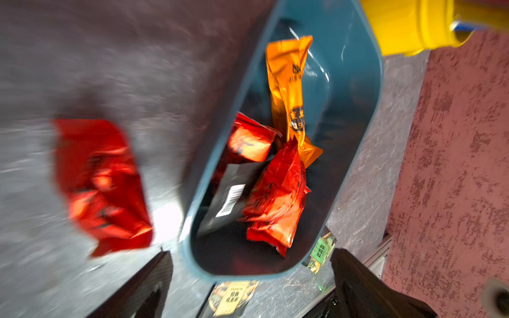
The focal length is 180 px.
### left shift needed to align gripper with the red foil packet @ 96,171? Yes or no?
Yes.

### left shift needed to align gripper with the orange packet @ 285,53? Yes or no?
No.

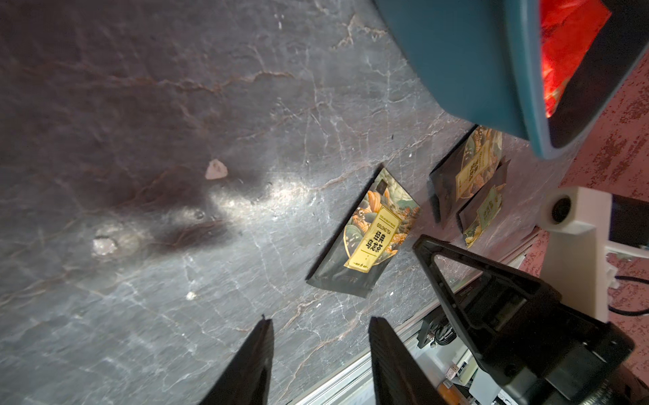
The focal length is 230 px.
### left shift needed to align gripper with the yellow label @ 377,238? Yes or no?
No.

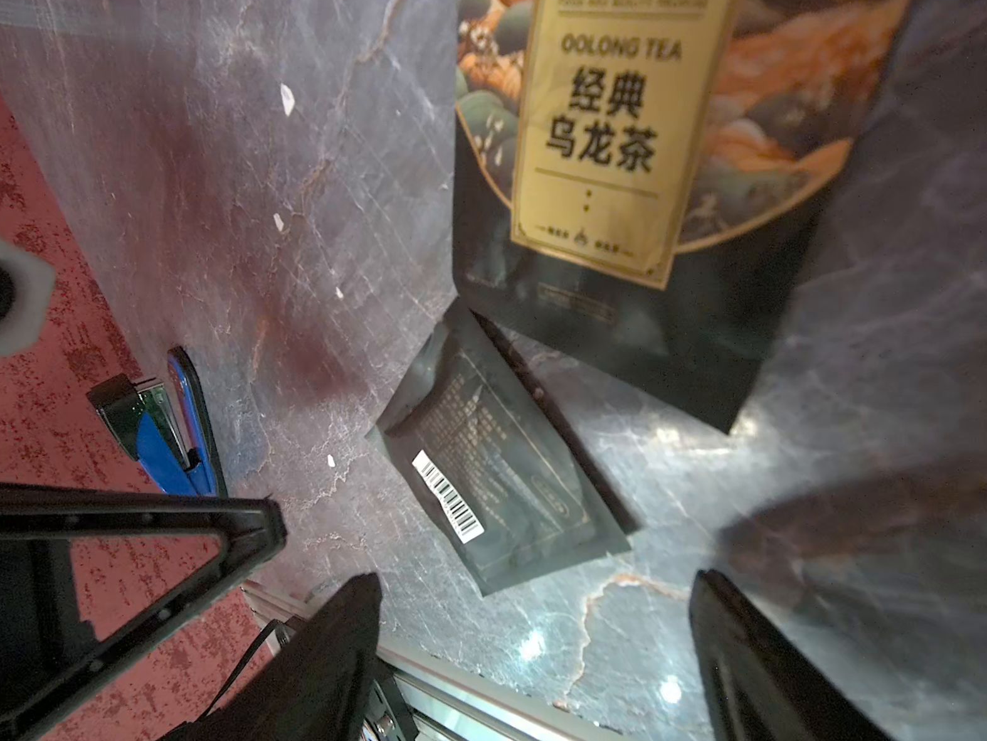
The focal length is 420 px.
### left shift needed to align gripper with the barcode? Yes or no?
Yes.

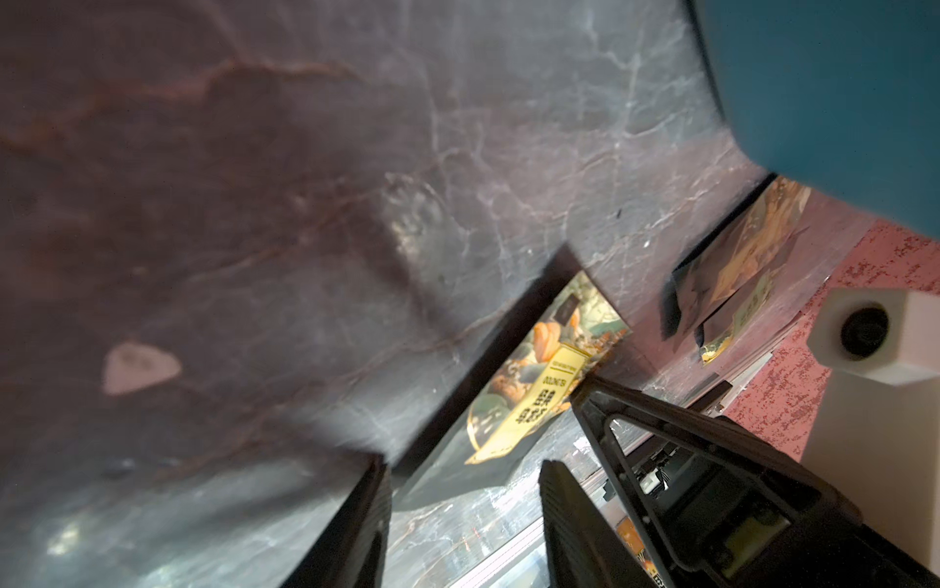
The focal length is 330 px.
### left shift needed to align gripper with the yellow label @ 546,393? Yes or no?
No.

